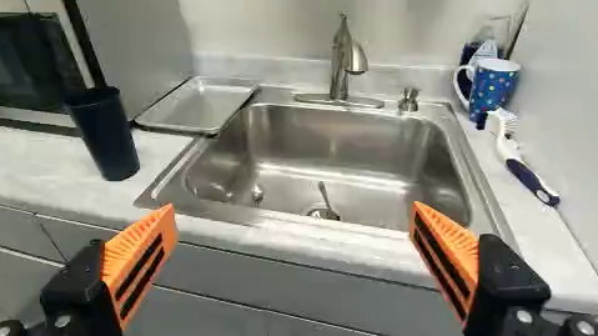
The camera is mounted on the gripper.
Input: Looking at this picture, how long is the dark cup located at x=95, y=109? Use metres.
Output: 0.176 m.
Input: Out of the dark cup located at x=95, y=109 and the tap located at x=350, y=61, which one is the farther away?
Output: The tap.
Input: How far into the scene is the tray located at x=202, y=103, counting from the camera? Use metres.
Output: 0.868 m.
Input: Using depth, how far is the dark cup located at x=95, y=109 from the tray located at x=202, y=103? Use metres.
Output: 0.385 m.
